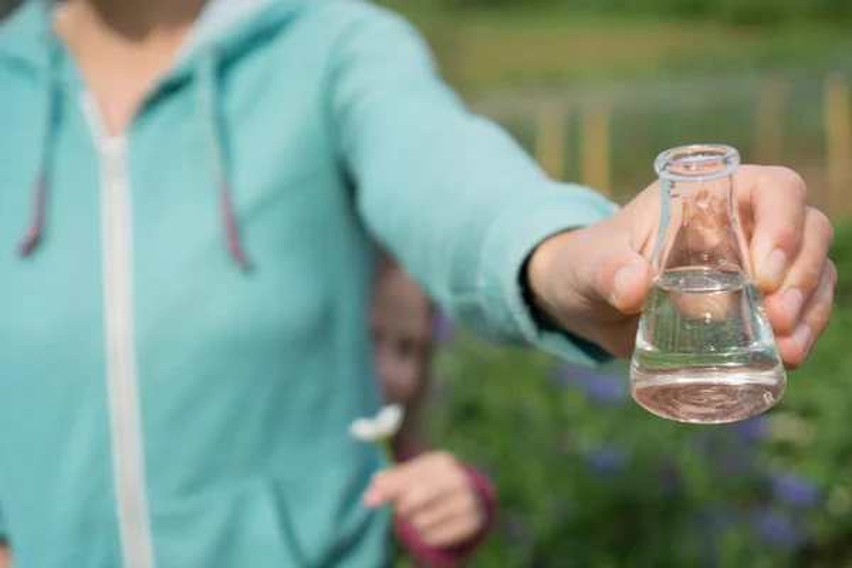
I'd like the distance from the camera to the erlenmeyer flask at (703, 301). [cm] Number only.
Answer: 62.8
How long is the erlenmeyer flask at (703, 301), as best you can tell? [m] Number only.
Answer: 0.090
